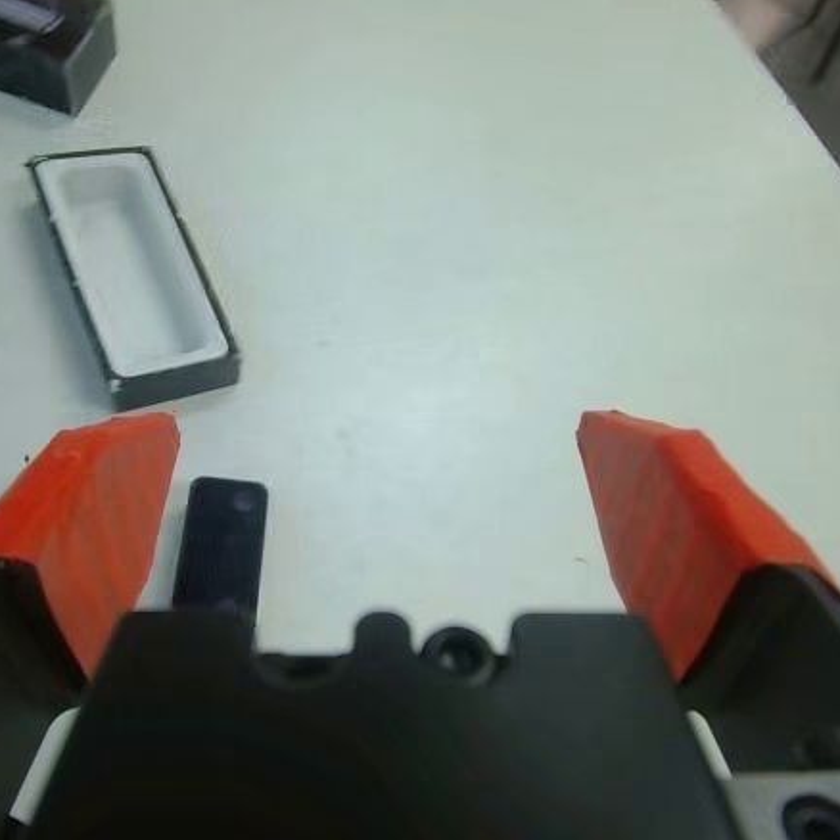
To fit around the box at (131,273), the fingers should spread 0.048 m.
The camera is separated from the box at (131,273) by 0.236 m.
